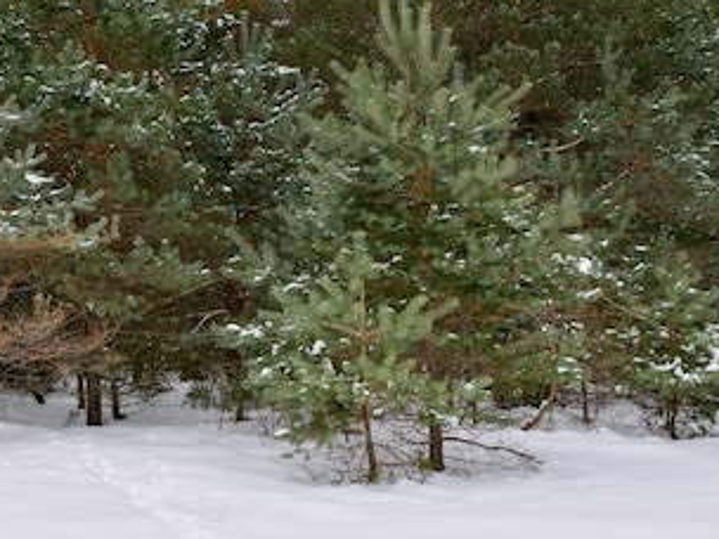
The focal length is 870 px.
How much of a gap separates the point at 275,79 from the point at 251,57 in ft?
2.29

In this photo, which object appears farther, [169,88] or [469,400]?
[169,88]

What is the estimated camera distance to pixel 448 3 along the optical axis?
13.3 meters

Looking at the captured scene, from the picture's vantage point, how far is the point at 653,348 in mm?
11723

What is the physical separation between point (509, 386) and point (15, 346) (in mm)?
5306

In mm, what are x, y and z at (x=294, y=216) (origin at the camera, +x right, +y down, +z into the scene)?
(-636, -515, 8479)

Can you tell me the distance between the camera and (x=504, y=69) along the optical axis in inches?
524

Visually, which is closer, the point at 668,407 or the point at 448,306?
the point at 448,306

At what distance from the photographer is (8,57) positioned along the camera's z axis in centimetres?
1000

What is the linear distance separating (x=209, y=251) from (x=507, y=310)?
13.9ft

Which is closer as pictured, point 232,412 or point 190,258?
point 190,258

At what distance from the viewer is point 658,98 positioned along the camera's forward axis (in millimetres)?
13856

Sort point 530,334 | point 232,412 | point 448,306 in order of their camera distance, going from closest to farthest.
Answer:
point 448,306
point 530,334
point 232,412

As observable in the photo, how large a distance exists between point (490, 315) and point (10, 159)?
17.8ft

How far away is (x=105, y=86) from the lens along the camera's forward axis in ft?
32.2

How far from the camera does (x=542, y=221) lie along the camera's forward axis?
7.92 m

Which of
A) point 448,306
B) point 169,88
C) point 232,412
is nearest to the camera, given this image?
point 448,306

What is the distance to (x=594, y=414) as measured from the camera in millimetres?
14779

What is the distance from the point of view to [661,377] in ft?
37.3

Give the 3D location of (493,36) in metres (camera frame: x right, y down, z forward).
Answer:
(2.14, -3.79, 14.38)

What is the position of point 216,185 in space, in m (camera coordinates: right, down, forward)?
(-2.00, -1.17, 12.08)

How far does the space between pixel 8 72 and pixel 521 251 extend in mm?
6317

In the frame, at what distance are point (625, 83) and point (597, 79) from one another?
1.70m
